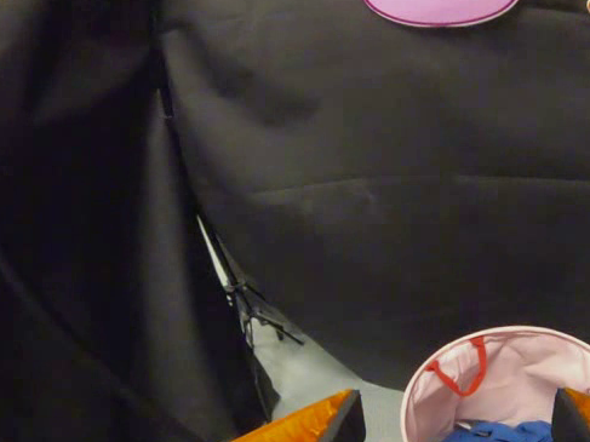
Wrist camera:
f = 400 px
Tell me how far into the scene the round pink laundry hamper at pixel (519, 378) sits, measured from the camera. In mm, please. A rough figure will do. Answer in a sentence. The distance between the lens and the round pink laundry hamper at pixel (519, 378) is 605 millimeters.
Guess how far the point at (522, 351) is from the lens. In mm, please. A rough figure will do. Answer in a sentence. Relative to the camera, the point at (522, 351) sits at a depth of 580 millimeters.
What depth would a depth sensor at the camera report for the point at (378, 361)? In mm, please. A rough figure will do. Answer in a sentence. From the lens, the point at (378, 361) is about 959 millimeters away.
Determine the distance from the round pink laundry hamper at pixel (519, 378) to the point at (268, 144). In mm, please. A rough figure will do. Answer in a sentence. The real-world distance between the round pink laundry hamper at pixel (519, 378) and the point at (268, 144) is approximately 693 millimeters.
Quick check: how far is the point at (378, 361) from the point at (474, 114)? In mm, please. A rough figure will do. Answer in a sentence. The point at (474, 114) lies at a distance from the point at (378, 361) of about 750 millimeters.
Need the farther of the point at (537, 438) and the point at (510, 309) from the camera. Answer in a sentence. Of the point at (537, 438) and the point at (510, 309), the more remote from the camera is the point at (510, 309).
